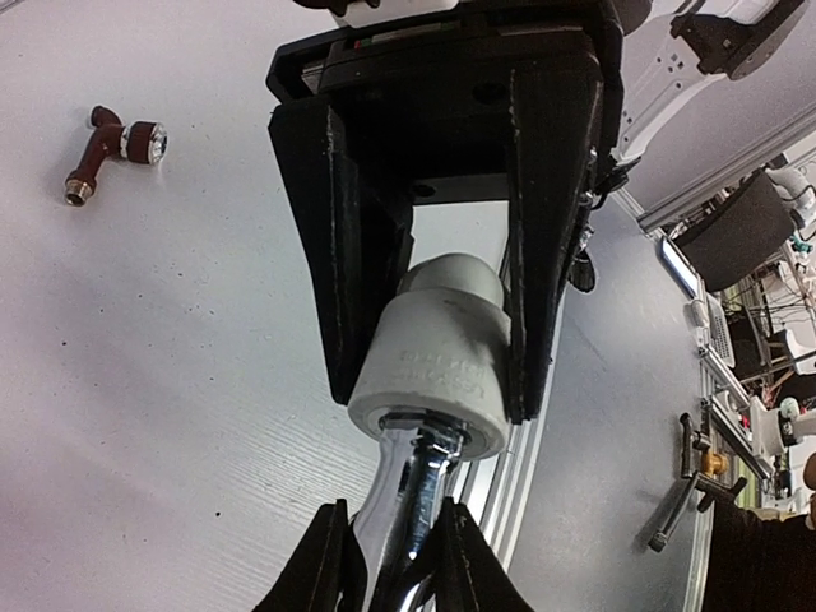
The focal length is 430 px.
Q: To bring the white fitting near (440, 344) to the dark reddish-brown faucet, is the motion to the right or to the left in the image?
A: Left.
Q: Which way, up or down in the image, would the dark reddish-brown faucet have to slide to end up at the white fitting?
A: Down.
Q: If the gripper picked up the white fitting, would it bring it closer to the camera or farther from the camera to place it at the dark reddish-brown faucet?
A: Farther.
